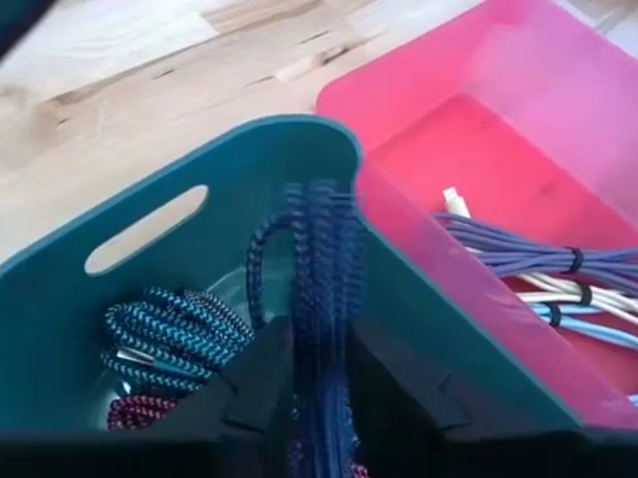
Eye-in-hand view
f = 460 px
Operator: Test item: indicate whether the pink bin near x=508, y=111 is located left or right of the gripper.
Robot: Right.
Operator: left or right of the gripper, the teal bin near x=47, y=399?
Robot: Left.
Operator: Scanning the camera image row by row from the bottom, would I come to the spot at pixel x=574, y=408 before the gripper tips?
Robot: Yes.
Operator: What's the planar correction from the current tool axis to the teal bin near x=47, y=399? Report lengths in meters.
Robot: 0.086 meters left, then 0.038 meters down.
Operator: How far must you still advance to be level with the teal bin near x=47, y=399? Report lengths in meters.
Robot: About 0.028 meters.
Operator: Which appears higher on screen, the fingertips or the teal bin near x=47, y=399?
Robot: The fingertips.
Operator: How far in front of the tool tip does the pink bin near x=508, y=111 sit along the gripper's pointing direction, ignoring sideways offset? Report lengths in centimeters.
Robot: About 22.8 centimeters.
